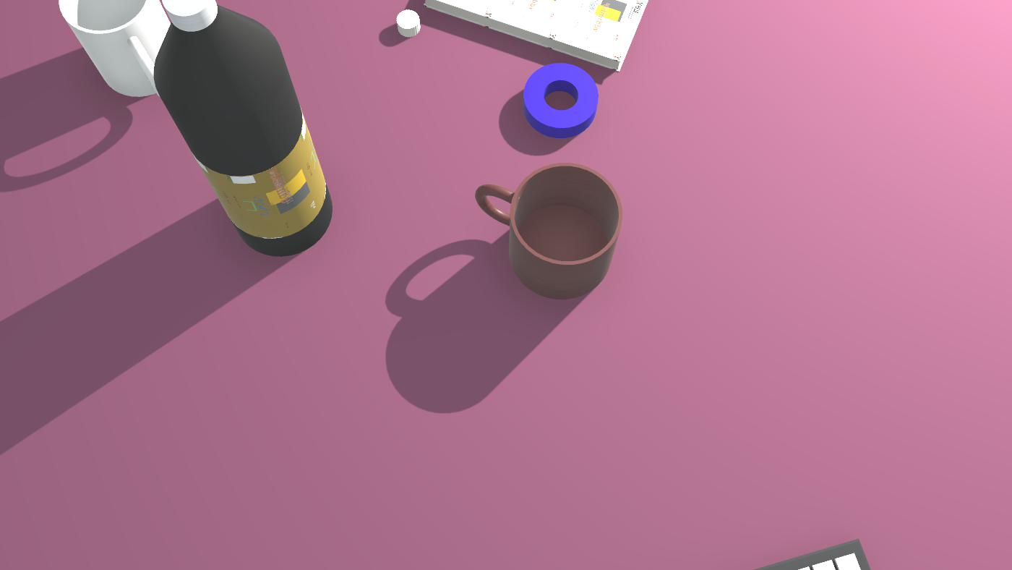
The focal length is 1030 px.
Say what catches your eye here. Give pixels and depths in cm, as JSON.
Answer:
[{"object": "bottle", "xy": [243, 125], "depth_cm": 69.9}, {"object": "cap", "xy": [408, 23], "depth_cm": 97.7}]

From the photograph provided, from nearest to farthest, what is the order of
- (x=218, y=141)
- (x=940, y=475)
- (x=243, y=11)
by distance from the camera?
(x=218, y=141) < (x=940, y=475) < (x=243, y=11)

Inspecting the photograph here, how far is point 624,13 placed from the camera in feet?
3.217

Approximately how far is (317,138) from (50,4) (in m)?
0.304

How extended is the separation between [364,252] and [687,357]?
295 mm

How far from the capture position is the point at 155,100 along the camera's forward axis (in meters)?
0.960

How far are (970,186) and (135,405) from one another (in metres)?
0.760

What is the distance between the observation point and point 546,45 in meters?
0.985

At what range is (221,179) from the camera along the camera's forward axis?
77.2 centimetres

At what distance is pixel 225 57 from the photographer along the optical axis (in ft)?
2.171

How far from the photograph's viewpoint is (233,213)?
0.835 metres

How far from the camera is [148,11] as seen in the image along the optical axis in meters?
0.882

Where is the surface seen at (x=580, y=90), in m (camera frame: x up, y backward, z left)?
(0.179, -0.947, -0.069)

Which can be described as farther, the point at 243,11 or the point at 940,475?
the point at 243,11

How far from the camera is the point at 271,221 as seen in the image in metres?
0.837

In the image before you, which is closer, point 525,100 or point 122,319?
point 122,319

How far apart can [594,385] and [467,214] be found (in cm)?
19.2

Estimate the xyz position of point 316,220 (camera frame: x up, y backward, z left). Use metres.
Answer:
(0.055, -0.880, 0.162)
